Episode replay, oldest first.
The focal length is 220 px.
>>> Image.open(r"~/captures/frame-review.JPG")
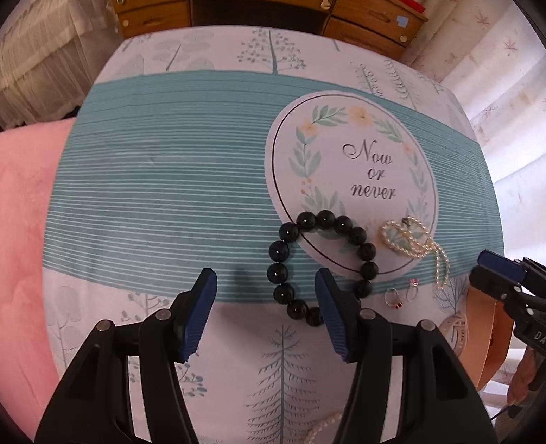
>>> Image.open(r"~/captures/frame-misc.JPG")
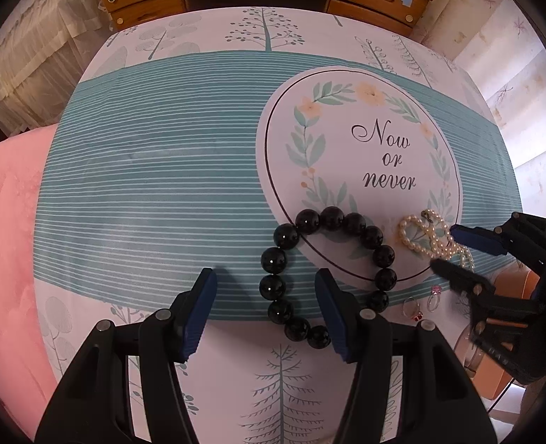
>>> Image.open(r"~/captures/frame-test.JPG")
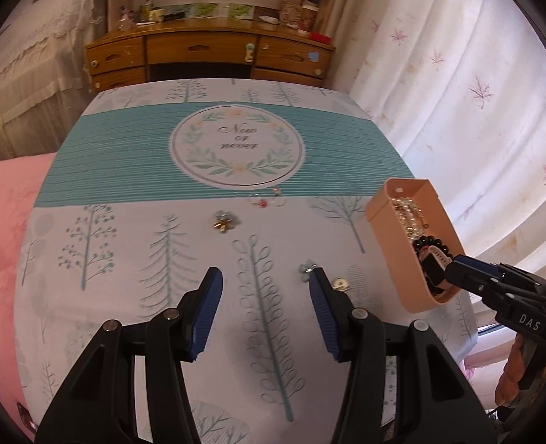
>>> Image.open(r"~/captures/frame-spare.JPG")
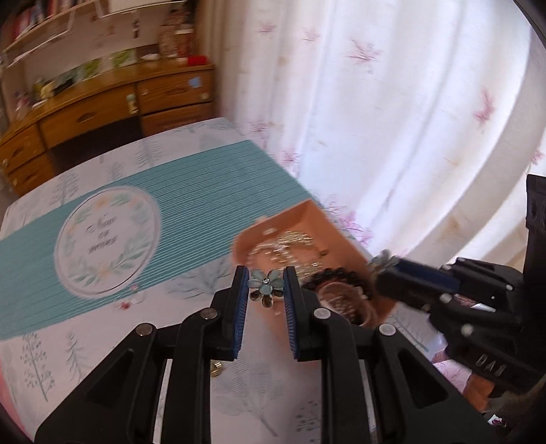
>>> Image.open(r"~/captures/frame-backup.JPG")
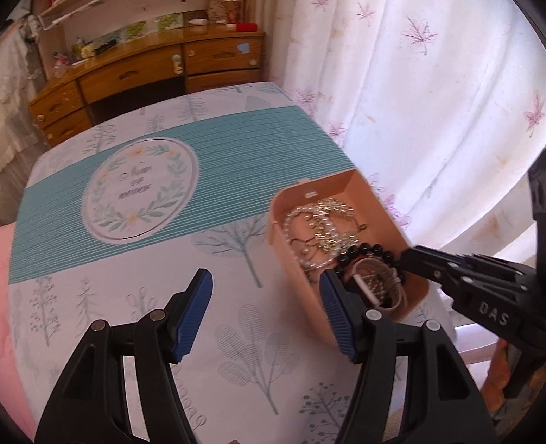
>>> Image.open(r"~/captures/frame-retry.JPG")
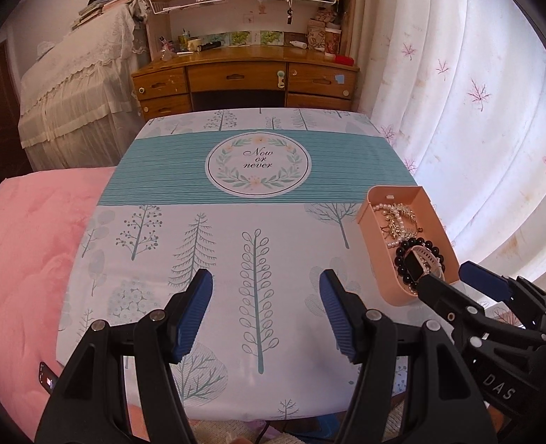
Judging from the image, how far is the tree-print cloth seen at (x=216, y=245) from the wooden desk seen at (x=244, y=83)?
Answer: Around 93.3 cm, point to point.
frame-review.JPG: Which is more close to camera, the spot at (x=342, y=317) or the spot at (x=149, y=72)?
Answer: The spot at (x=342, y=317), by the look of it.
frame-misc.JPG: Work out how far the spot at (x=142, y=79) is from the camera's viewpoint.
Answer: I'd estimate 14.9 cm.
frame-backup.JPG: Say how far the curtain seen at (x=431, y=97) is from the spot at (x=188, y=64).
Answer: It's about 88.4 cm.
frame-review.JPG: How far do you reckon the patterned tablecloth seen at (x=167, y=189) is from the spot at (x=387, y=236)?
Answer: Somewhere around 19.6 cm.
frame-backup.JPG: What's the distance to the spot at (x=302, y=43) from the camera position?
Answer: 48.3 cm, roughly.
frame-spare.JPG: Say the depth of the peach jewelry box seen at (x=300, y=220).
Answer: Depth: 31.3 cm.
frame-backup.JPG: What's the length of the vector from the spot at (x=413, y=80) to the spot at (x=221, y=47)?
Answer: Approximately 77.9 cm.
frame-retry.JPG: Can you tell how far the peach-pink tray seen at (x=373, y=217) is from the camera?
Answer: Close to 27.6 cm.
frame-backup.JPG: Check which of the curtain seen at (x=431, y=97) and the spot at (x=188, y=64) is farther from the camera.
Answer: The spot at (x=188, y=64) is further away.
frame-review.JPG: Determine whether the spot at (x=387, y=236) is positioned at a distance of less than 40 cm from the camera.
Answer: yes
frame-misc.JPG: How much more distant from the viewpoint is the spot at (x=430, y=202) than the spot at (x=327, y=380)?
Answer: 3.0 cm more distance.
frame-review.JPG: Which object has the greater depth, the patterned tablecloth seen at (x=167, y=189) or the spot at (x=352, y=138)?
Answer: The spot at (x=352, y=138) is further.
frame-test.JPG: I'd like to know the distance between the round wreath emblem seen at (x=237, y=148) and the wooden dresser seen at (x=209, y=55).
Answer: Roughly 77.2 cm.
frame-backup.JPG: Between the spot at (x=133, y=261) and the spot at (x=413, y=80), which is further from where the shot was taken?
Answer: Probably the spot at (x=413, y=80).
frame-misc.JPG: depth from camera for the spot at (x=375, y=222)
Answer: Depth: 14.2 cm.
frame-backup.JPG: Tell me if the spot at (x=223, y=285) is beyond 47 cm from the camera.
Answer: no
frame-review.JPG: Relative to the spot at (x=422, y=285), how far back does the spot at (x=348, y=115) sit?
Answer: 2.9 cm, approximately.
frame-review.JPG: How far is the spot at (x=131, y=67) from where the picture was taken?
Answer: Estimated at 18.1 cm.
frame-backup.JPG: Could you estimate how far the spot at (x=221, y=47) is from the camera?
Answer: Depth: 65.9 cm.
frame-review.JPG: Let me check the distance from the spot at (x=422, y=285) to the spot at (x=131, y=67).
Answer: About 42.9 cm, straight-line.
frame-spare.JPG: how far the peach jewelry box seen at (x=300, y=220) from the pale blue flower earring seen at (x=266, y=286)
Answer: 20.4 cm
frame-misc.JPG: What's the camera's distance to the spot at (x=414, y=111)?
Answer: Roughly 16.8 cm from the viewpoint.
